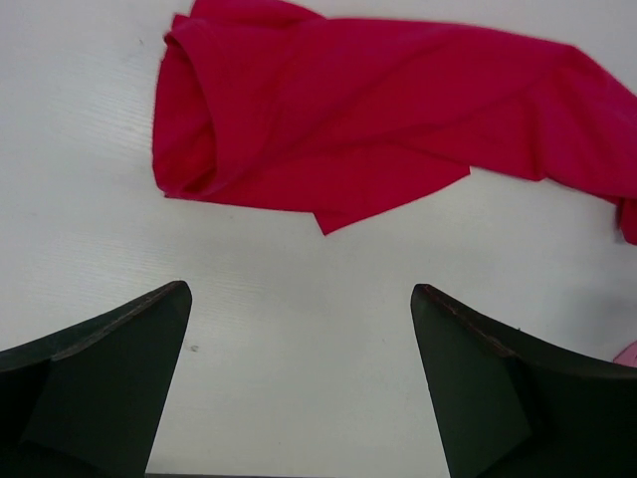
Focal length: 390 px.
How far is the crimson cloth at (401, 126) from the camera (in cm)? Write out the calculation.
Actual span ~ 17.1 cm
Opposite edges: (391, 209), (415, 22)
Apparent span = sqrt((415 - 391)**2 + (209 - 22)**2) = 189 px
Depth = focal length * actual span / apparent span = 390 * 17.1 / 189 = 35.3 cm
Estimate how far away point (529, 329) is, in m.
0.467
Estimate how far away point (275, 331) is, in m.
0.385
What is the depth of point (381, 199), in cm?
38.1
